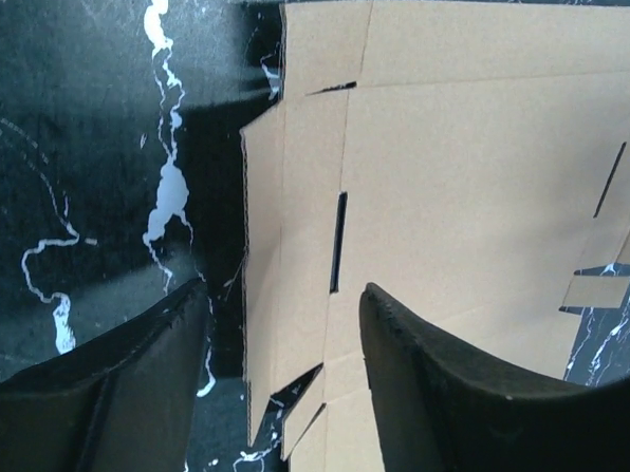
closer one (the spot at 201,99, the spot at 519,53):
The spot at 201,99.
distance camera to the spot at 200,252:
165 mm.
depth diff the spot at 39,305 - the spot at 116,30:
21 mm.
the spot at 190,363 range from camera:
116 mm.
